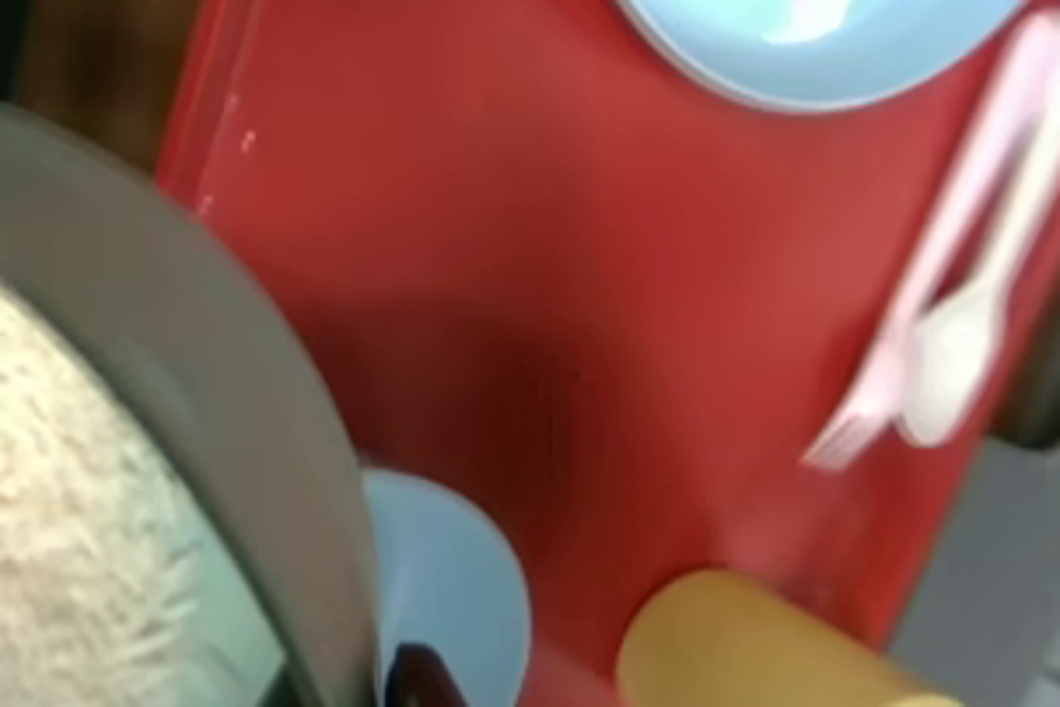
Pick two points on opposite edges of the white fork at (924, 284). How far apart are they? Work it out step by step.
Real size ≈ 15.8 cm
Edges: (833, 471), (1058, 12)
Size in pixels = sqrt((1058 - 833)^2 + (471 - 12)^2) = 511 px
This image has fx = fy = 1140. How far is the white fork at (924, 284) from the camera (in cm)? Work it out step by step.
Depth = focal length * real size / size in pixels = 1140 * 15.8 / 511 = 35.2 cm
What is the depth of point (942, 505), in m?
0.393
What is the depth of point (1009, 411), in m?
0.409
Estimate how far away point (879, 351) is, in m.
0.357
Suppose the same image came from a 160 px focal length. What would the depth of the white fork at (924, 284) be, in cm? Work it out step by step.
Depth = focal length * real size / size in pixels = 160 * 15.8 / 511 = 4.9 cm
